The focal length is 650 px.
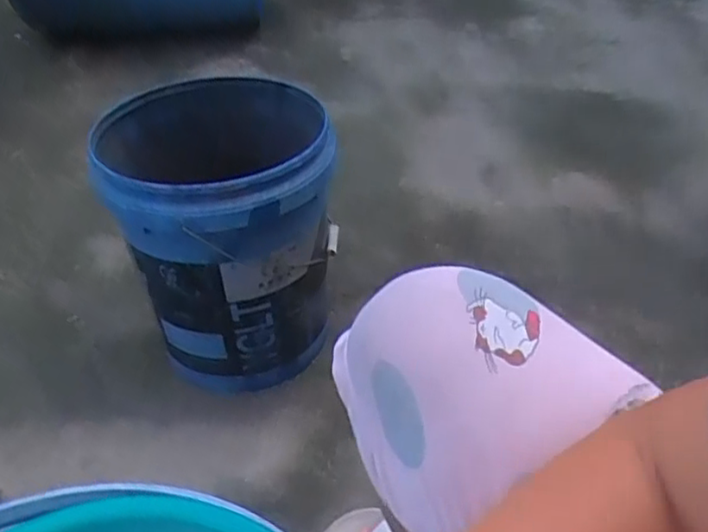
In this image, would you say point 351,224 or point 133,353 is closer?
point 133,353

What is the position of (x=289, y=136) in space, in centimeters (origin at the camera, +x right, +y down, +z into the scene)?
(-9.8, -19.7, 98.0)

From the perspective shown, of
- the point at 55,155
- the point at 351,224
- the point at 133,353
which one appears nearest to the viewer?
the point at 133,353

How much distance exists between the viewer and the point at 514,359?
363 mm

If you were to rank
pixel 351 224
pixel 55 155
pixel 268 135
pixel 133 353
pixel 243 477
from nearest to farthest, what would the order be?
pixel 243 477, pixel 268 135, pixel 133 353, pixel 351 224, pixel 55 155

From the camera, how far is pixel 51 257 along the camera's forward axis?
4.136 ft

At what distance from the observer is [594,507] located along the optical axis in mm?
297

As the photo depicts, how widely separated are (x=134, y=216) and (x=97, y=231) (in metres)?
0.591

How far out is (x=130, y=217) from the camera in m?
0.753

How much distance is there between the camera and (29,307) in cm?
111.5

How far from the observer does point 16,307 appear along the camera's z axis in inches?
44.41

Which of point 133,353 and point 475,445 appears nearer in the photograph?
point 475,445

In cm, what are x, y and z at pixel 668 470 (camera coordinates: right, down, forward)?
(14.2, 9.2, 29.2)

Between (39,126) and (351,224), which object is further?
(39,126)

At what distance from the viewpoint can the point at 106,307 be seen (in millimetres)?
1190

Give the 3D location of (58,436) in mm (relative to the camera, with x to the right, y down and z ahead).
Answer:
(-418, 241, 914)

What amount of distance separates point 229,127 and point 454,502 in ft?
2.454

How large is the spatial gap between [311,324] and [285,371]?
82 mm

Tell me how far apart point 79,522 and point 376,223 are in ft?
2.896

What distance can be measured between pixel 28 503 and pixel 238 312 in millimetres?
334

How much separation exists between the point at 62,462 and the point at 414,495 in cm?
67.8

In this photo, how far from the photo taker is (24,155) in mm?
1459

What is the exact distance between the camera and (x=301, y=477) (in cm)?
89.1
